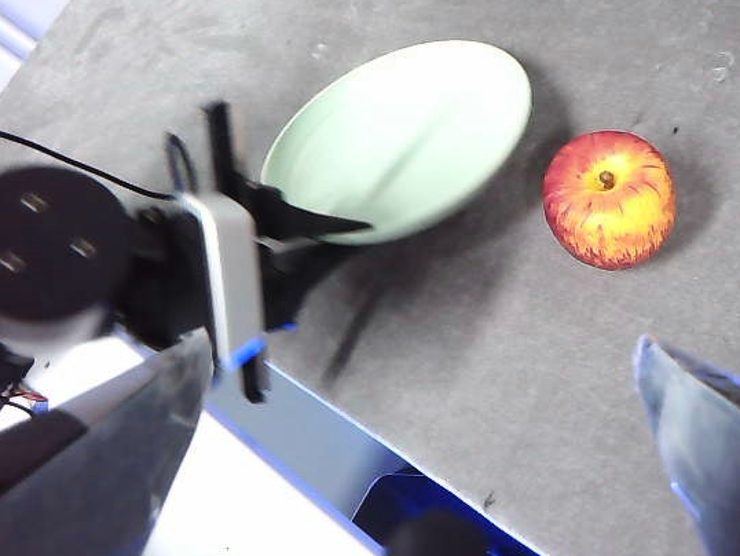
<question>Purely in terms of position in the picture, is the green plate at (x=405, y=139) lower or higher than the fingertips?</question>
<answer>higher</answer>
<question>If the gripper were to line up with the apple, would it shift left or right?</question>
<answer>right</answer>
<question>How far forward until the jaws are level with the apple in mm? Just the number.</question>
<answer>188</answer>
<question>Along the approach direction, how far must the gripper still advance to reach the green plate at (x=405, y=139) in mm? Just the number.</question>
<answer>329</answer>
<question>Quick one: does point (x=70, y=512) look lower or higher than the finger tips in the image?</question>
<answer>lower</answer>
